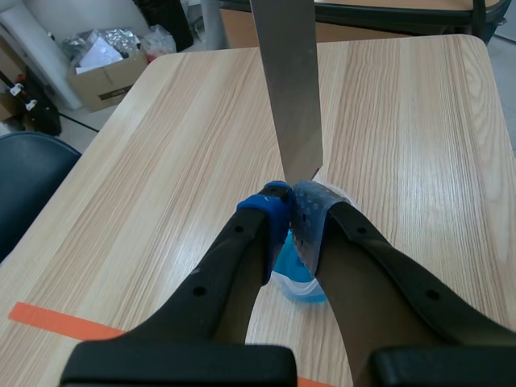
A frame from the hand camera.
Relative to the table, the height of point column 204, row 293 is 24 cm.
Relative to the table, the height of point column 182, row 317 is 25 cm.
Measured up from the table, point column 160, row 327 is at 25 cm.
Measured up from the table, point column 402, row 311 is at 23 cm.
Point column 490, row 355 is 25 cm above the table.
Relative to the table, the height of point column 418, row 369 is 26 cm.
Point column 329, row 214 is 22 cm above the table.
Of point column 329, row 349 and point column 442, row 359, point column 442, row 359 is higher.
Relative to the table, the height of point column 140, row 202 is 0 cm.
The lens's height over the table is 31 cm.
